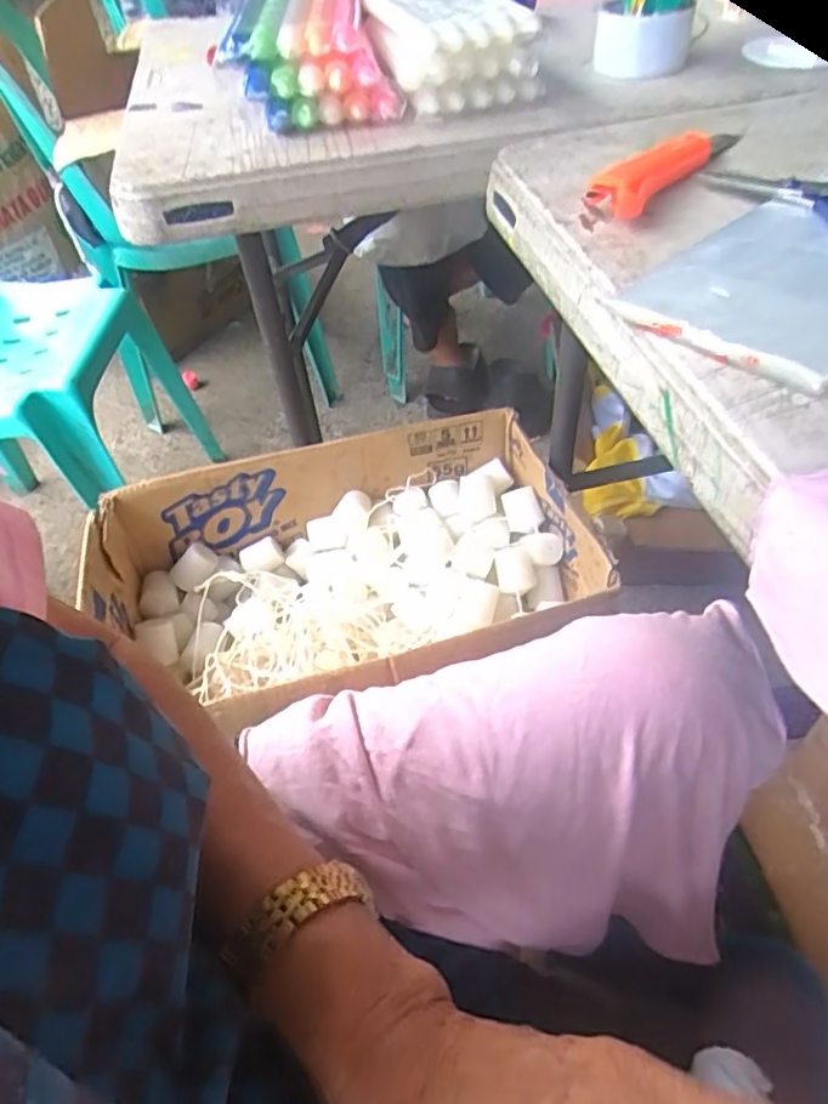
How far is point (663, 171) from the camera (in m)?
0.420
